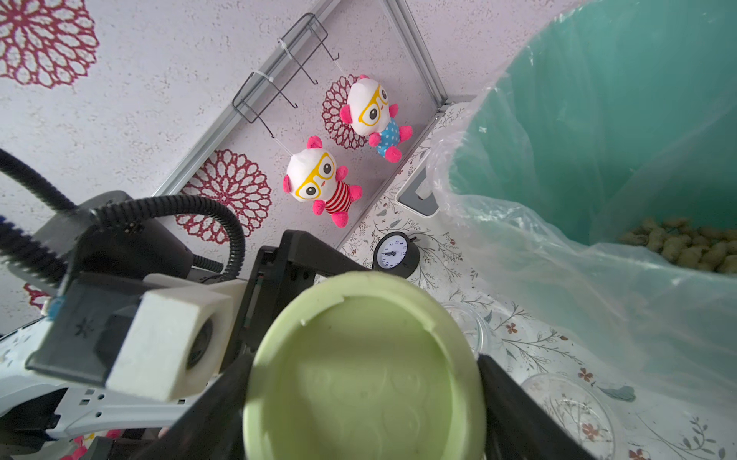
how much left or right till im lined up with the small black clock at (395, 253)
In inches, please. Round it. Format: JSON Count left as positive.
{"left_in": -2}

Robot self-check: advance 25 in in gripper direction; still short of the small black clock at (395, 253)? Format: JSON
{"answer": false}

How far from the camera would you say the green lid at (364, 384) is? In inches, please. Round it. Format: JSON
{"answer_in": 3}

